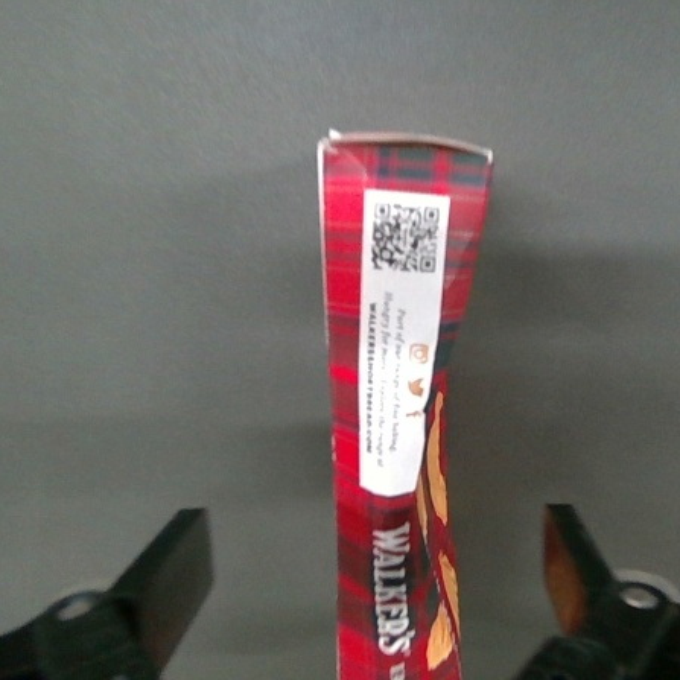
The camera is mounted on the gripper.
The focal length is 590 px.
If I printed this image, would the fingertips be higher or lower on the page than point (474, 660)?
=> In the image, the fingertips appear higher than point (474, 660).
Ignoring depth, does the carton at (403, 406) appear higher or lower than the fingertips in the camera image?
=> The carton at (403, 406) is higher in the camera image.
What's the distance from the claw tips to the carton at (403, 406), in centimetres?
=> The carton at (403, 406) is 4.1 centimetres away.
